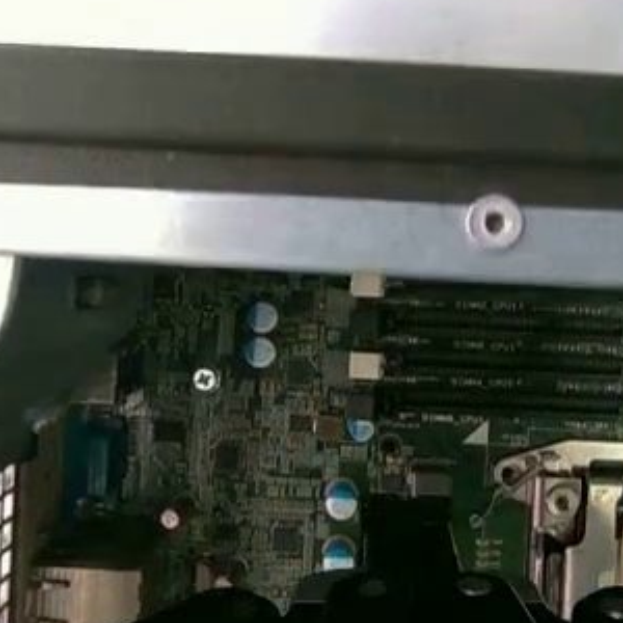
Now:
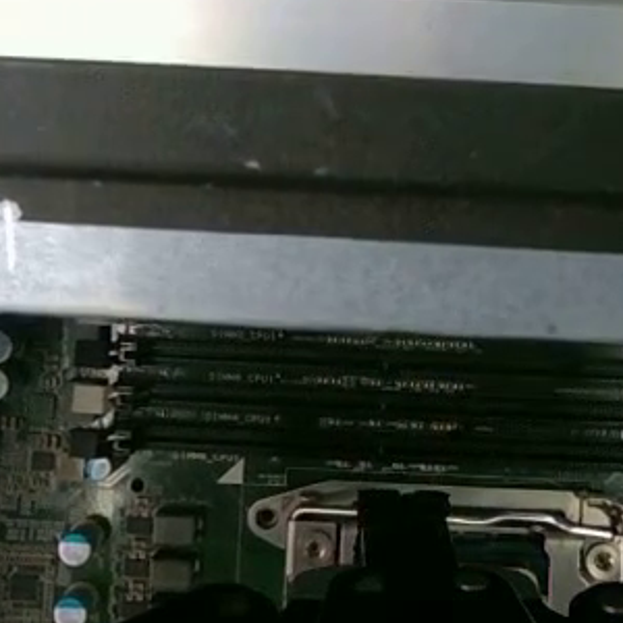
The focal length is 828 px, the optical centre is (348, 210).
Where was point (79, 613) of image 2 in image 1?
[348, 562]
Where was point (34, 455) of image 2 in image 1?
[291, 418]
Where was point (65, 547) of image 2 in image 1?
[333, 502]
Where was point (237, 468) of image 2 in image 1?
[482, 429]
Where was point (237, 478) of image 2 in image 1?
[482, 439]
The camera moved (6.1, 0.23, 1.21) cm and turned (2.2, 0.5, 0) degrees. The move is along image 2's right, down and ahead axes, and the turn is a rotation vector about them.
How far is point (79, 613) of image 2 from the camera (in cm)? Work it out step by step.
In image 1: (348, 562)
Lens distortion: small
Without the rotation = (348, 562) rotated by (-2.2, -0.5, 0) degrees = (341, 600)
Shift in x = 341 − 79 = 262 px
Pixels from centre = 341 − 348 = -7 px
Depth = (focal length × move right − pixels from centre × move ahead) / shift = (828 × 6.1 − (-7) × 1.21) / 262 = (5050.8 − (-8.47)) / 262 = 5059.27 / 262 = 19.3 cm
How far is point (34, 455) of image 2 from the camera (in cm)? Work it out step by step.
In image 1: (291, 418)
Lens distortion: small
Without the rotation = (291, 418) rotated by (-2.2, -0.5, 0) degrees = (283, 452)
Shift in x = 283 − 34 = 249 px
Pixels from centre = 283 − 348 = -65 px
Depth = (focal length × move right − pixels from centre × move ahead) / shift = (828 × 6.1 − (-65) × 1.21) / 249 = (5050.8 − (-78.65)) / 249 = 5129.45 / 249 = 20.6 cm
